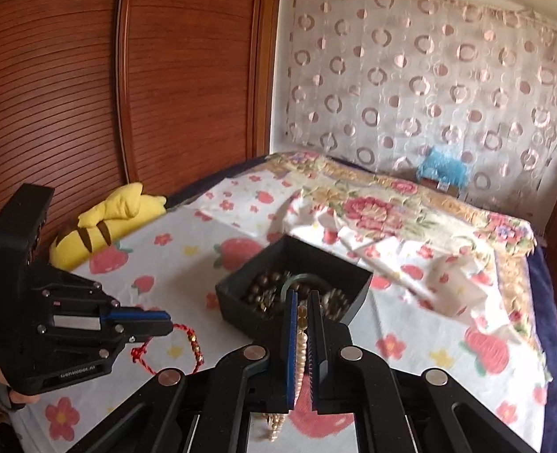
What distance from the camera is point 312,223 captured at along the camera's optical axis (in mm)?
915

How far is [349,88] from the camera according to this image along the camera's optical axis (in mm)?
1858

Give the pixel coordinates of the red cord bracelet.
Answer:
[184,342]

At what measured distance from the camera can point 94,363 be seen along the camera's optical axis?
128 mm

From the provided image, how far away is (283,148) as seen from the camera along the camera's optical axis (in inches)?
95.61

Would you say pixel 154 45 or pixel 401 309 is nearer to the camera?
pixel 401 309

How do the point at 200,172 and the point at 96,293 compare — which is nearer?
the point at 96,293

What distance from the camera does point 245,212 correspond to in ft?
3.20

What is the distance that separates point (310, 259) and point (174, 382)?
286 mm

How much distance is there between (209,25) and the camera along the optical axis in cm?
88.3

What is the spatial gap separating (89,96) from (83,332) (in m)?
0.87

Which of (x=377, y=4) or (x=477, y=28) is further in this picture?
(x=377, y=4)

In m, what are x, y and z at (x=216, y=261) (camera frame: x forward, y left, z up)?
(0.398, 0.093, -0.052)

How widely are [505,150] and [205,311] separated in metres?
2.06

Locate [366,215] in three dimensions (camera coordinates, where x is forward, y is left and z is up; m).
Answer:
(1.069, -0.357, 0.046)

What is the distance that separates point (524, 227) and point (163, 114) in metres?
1.67

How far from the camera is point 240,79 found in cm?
117.8

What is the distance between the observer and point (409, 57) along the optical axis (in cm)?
149.6
